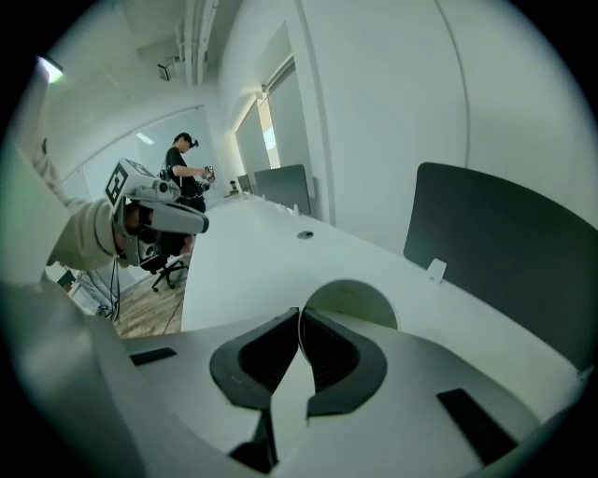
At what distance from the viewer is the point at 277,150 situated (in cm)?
117.7

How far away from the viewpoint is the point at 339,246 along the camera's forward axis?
467 millimetres

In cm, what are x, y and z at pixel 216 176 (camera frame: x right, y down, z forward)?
(-146.3, -110.4, 210.3)

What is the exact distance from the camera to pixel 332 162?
543 mm

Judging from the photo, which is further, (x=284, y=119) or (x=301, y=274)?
(x=284, y=119)

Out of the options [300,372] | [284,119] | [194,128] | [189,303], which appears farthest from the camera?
[194,128]

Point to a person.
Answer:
(179, 161)

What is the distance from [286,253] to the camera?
1.590 ft

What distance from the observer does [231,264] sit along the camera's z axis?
479 mm

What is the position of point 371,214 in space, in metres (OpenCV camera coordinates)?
(0.263, -0.101, 0.496)

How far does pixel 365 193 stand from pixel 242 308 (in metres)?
0.537

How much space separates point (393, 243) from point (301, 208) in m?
0.463

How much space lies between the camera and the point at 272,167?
1.314 meters

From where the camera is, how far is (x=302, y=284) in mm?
356

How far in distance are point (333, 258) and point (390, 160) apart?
0.352 m

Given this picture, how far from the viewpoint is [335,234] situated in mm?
531

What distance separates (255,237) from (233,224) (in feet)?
1.079

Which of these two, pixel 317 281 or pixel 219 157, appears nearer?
pixel 317 281

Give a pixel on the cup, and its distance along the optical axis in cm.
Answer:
(354,302), 12.3 cm
